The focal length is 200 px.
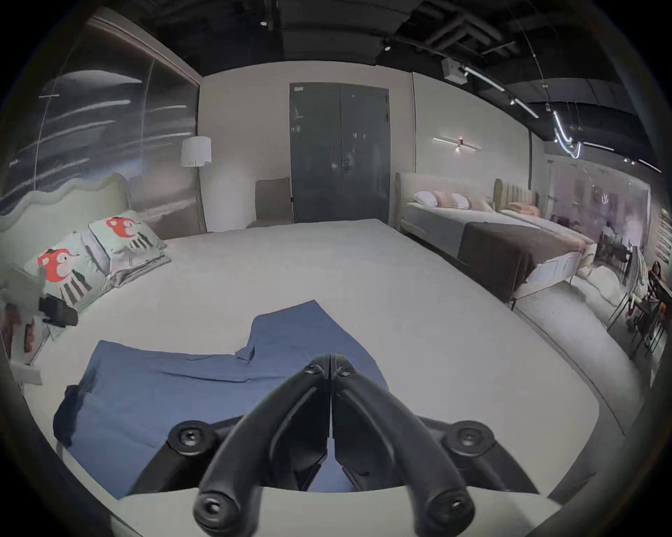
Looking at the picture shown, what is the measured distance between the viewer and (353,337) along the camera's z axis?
1.163ft

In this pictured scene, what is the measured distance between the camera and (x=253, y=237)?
3.323 ft

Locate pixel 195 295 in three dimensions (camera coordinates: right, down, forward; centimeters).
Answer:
(-40.5, 7.5, 47.8)

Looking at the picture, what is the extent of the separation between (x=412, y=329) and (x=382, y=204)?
9.302 ft

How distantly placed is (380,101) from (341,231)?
2626 millimetres

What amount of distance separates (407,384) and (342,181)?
2810mm

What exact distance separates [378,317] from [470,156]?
12.822 feet

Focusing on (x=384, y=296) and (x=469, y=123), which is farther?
(x=469, y=123)

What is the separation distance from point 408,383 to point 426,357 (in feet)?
0.218

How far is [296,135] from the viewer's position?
2.289 meters

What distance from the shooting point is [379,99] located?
219.1 cm

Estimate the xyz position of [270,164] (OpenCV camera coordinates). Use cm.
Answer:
(-90.2, -144.0, 238.9)

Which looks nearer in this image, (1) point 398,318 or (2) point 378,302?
(1) point 398,318

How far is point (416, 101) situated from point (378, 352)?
11.717ft

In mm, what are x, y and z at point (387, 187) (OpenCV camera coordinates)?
(791, -1254, 2800)

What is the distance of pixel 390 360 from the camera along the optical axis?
30.0 cm

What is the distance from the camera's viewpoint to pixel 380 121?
235.1cm

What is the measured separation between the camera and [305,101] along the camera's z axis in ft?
6.856

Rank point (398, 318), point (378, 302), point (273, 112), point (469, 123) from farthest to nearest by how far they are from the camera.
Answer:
point (469, 123) > point (273, 112) > point (378, 302) > point (398, 318)

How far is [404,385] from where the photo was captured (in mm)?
255

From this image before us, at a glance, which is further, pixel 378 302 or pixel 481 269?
pixel 481 269

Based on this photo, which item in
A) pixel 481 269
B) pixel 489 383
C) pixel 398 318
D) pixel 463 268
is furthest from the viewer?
pixel 463 268

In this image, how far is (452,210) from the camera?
212.0cm
